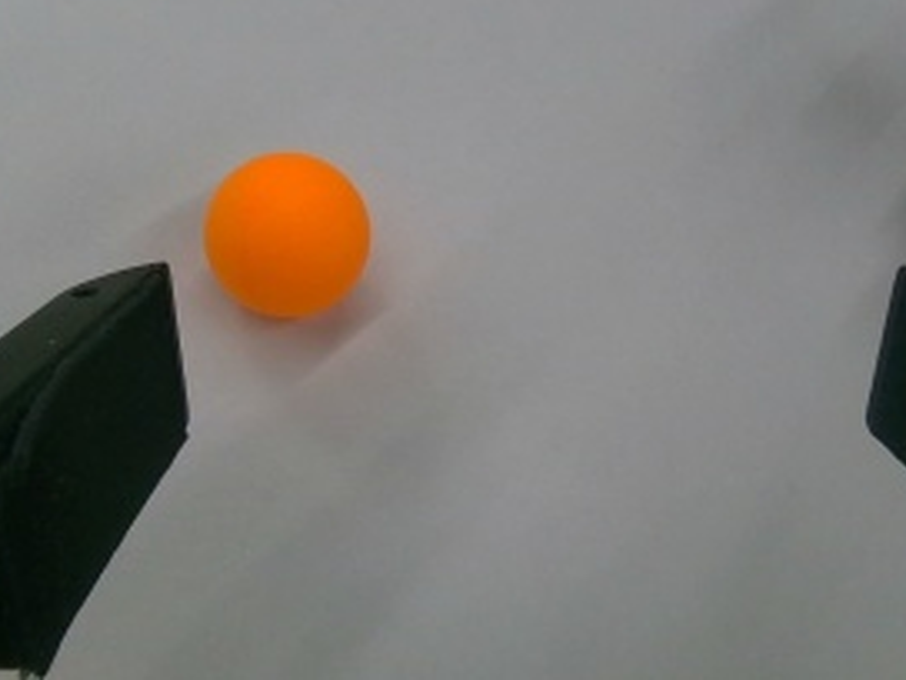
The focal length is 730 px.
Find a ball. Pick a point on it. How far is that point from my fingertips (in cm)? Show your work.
Where the fingertips would meet: pixel (514, 293), depth ≈ 11.2 cm
Ball: pixel (288, 235), depth ≈ 16.4 cm
Forward = object depth - fingertip depth = 16.4 - 11.2 = 5.2 cm
Right of the fingertips ≈ -4.7 cm
Down from the fingertips ≈ -1.2 cm
Distance = √(forward² + right² + down²) = √(5.2² + (-4.7)² + (-1.2)²) = 7.1 cm
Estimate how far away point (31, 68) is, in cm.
21.4
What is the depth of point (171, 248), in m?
0.192
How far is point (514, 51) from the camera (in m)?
0.264
